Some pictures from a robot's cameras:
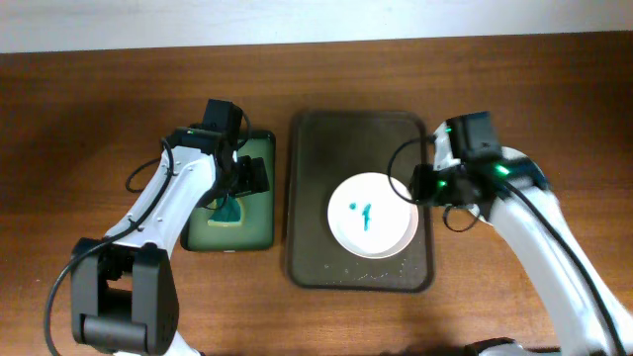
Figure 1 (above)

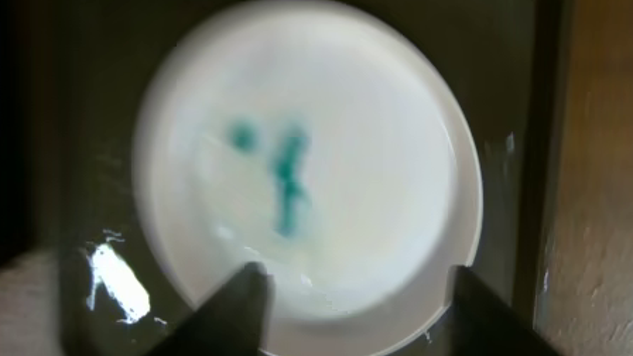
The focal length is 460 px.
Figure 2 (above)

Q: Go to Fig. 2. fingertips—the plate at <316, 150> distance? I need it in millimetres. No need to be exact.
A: 152 millimeters.
